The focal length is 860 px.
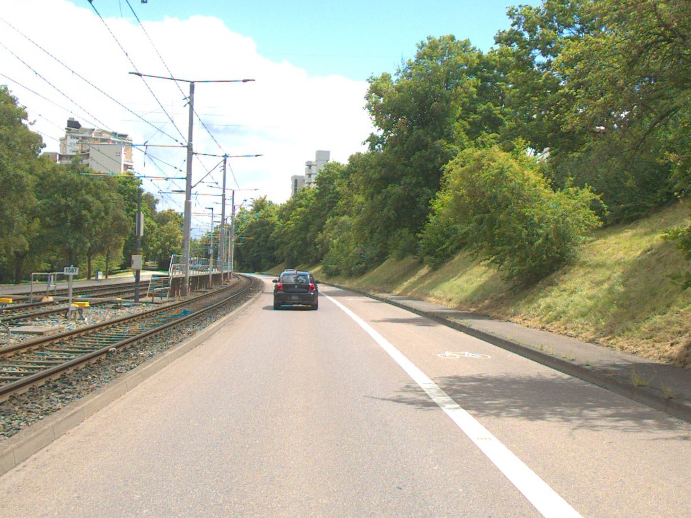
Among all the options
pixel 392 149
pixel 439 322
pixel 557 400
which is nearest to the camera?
pixel 557 400

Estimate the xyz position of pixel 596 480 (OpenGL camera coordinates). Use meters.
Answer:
(1.91, -1.61, -6.53)

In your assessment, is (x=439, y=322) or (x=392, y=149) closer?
(x=439, y=322)

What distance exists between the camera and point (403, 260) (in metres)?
68.9

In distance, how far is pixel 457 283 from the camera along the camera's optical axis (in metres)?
37.8

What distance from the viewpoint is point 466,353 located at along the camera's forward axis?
16.2 m

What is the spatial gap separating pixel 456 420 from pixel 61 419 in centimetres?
397

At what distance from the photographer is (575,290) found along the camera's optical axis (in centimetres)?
2308

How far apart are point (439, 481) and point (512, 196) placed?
69.1 feet

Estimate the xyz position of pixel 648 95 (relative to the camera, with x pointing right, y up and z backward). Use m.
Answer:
(4.62, 2.37, -13.09)

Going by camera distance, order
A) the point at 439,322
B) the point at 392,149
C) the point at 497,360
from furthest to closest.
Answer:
the point at 392,149, the point at 439,322, the point at 497,360

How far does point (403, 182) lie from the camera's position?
5516cm

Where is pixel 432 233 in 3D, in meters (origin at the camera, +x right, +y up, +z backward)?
(4.96, 1.39, -48.89)

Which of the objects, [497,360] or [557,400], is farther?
[497,360]

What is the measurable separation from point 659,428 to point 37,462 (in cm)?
588

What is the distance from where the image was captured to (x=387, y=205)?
5707cm

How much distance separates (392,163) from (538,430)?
47.8 metres

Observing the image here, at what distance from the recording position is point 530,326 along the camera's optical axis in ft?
71.4

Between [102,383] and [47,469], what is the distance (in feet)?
13.8

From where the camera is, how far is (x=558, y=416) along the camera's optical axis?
937 centimetres

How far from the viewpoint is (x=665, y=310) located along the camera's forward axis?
1644cm

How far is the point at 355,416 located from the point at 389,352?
286 inches

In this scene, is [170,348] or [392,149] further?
[392,149]
